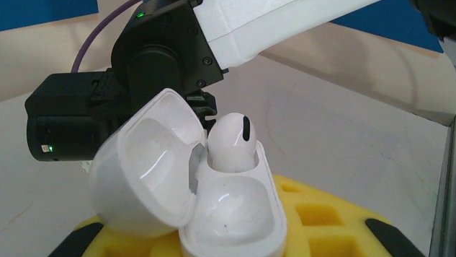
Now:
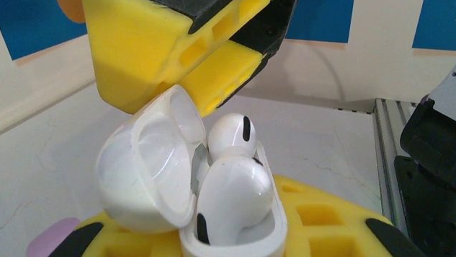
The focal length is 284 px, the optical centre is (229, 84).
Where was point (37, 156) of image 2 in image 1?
hidden
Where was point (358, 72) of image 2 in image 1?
[445, 84]
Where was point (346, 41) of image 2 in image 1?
[438, 50]
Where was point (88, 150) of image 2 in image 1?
hidden
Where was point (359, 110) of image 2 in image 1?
[436, 120]
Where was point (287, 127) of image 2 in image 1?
[360, 115]
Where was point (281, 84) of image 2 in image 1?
[360, 78]
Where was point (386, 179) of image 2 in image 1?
[447, 183]
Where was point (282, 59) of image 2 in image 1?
[368, 54]
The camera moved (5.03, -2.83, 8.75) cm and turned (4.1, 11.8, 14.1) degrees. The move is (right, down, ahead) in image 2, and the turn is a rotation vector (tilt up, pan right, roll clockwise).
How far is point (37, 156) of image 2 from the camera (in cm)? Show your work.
Match in image 1: hidden, so can't triangulate
Depth by eye ≈ 50.9 cm
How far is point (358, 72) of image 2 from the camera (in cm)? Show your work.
Match in image 1: (445, 84)
Lens distortion: small
With the camera's turn undone = (445, 84) rotated by (-4.1, -11.8, -14.1) degrees = (361, 63)
Disparity in y = 63 - 72 = -9 px, too small to triangulate
Depth by eye ≈ 64.1 cm
